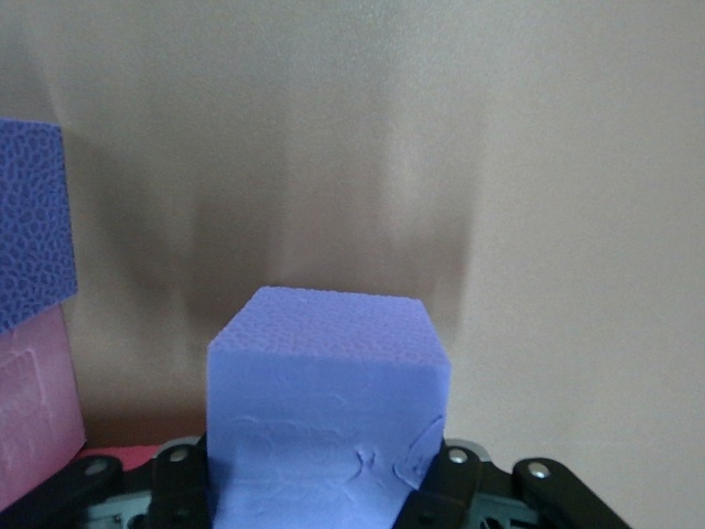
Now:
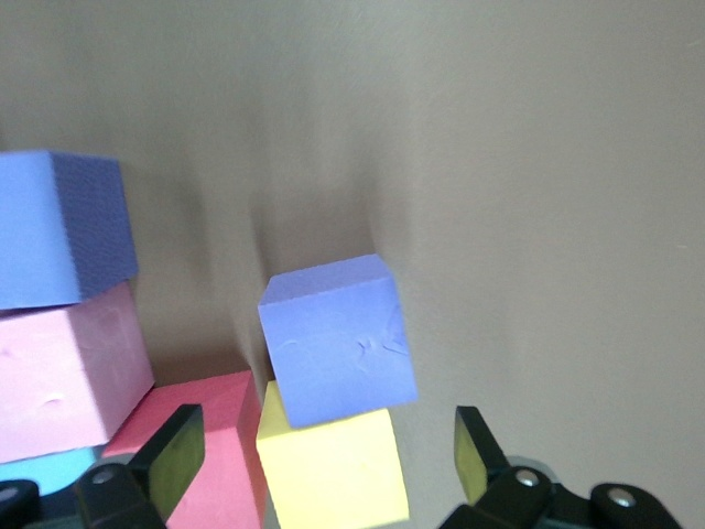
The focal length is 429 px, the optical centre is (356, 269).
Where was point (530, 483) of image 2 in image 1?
on the gripper
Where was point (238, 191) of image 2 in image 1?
[235, 198]
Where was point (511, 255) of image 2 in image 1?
[601, 338]
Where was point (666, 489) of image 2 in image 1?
out of view
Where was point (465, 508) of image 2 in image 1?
on the gripper
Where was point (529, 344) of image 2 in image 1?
[597, 454]
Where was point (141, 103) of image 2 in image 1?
[104, 45]
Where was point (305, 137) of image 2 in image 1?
[345, 134]
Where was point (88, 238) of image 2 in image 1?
out of view
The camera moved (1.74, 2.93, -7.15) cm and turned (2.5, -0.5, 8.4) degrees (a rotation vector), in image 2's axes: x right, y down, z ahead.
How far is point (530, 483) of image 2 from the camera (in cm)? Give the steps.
Match in image 1: it moves with the camera, so can't triangulate
Estimated depth ≈ 10.2 cm
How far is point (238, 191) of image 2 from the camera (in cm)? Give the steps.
Match in image 1: (235, 198)
Lens distortion: small
Without the rotation = (235, 198) rotated by (-2.5, 0.5, -8.4) degrees = (232, 235)
Disparity in y = 235 - 191 = 44 px
Pixels from centre = 235 - 269 = -34 px
Depth = (focal length × move down - pixels from centre × move ahead) / disparity = (429 × 2.93 - (-34) × (-7.15)) / 44 = (1256.97 - 243.1) / 44 = 1013.87 / 44 = 23.0 cm
